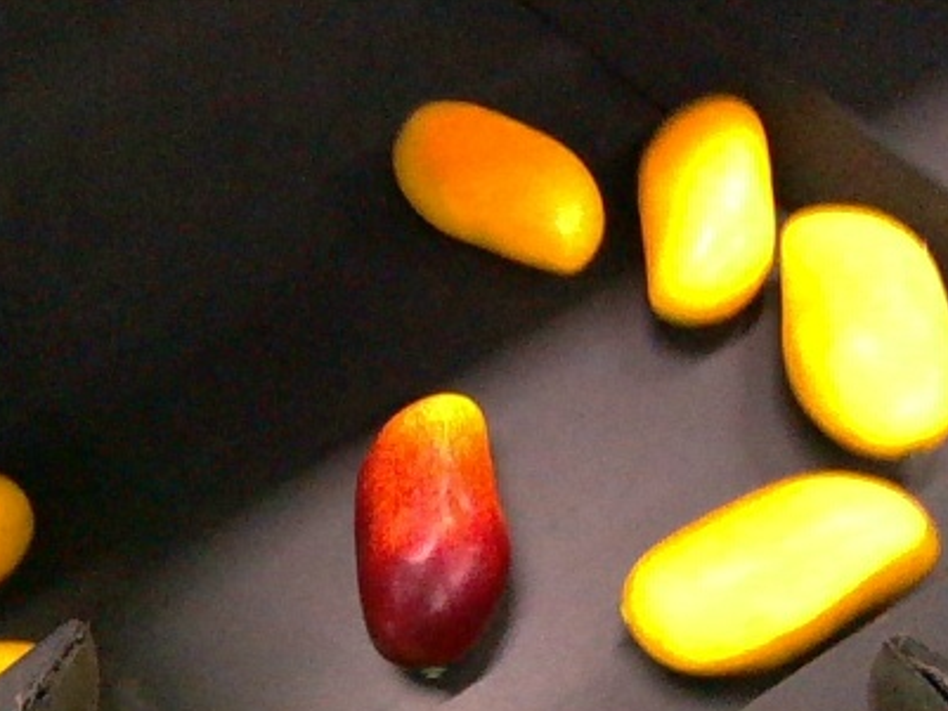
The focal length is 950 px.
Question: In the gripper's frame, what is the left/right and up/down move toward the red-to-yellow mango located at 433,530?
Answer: right: 0.2 centimetres and down: 13.7 centimetres

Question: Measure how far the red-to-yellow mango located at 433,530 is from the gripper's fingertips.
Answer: 26.1 centimetres

